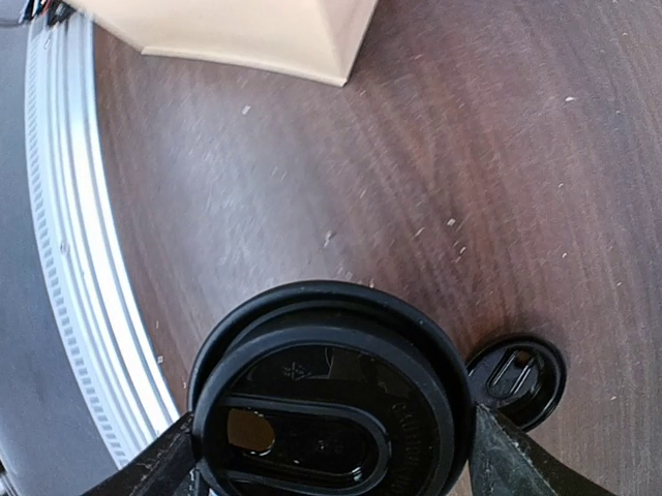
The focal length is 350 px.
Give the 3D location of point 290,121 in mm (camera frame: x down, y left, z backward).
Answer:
(-96, 35, -258)

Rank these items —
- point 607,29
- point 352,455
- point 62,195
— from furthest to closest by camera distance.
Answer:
point 62,195
point 607,29
point 352,455

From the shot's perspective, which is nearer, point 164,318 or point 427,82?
point 427,82

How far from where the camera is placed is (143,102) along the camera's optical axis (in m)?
0.28

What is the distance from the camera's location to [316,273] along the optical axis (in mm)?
258

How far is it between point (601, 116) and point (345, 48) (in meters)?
0.22

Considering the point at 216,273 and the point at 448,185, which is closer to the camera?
the point at 448,185

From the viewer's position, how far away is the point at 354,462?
0.09m

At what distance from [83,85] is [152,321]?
266 mm

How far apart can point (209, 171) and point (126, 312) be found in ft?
0.50

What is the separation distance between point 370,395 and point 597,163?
27.0cm

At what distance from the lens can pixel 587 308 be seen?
232 millimetres

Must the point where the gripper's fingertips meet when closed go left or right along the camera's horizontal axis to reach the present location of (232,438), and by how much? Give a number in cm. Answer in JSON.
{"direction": "left", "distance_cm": 3.1}

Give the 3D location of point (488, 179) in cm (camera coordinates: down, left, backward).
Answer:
(-4.9, -11.3, -24.0)

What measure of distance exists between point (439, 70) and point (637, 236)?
0.722ft

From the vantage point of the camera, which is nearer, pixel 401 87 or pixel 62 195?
pixel 401 87

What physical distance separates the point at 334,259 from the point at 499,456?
0.633ft

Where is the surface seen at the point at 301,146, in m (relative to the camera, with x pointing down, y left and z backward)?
(-0.075, 0.026, -0.257)

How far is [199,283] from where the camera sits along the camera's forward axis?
27.1 cm

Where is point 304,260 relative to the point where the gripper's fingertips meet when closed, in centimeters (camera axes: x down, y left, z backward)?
(-4.3, 2.5, -16.7)

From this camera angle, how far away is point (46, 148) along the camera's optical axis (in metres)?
0.29

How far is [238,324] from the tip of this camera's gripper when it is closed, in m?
0.04

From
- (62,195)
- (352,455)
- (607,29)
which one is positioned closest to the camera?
(352,455)

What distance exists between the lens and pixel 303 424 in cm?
8.6

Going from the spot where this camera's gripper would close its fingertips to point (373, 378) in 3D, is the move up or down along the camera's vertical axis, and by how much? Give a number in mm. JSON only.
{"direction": "up", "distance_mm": 20}

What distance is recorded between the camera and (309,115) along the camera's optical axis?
0.26 m

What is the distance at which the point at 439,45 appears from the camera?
0.24 metres
